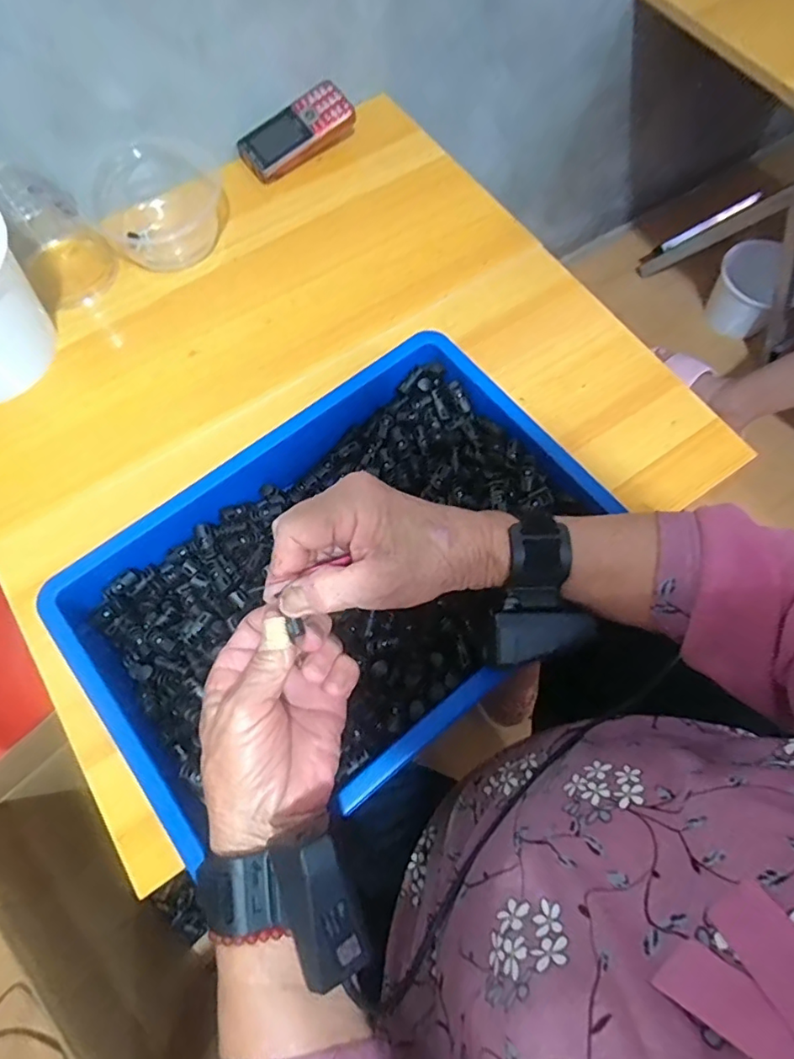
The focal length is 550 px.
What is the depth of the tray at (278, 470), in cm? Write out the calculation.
Opposite edges: (119, 752), (569, 453)
Real size ≈ 41.3 cm
Size in pixels = √((569 - 119)² + (752 - 453)²) = 540 px
Distance from the camera = focal length × real size / size in pixels = 550 × 41.3 / 540 = 42.1 cm
